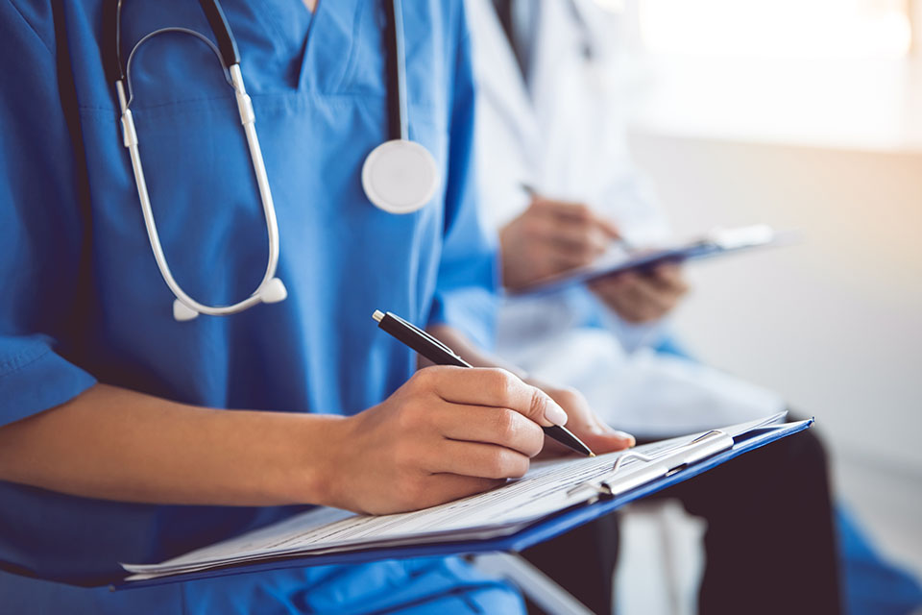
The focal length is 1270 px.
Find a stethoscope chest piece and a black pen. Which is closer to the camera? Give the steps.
Stethoscope chest piece: pixel (400, 176), depth ~ 81.9 cm
Black pen: pixel (452, 357), depth ~ 70.8 cm
Compare the depths: 70.8 < 81.9
Closer to the camera: black pen
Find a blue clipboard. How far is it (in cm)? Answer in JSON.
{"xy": [491, 544], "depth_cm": 54.6}
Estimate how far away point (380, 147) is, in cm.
81.8
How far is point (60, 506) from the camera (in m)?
0.786
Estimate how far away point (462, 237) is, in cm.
99.4
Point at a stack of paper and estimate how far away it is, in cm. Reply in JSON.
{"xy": [469, 509], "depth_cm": 62.0}
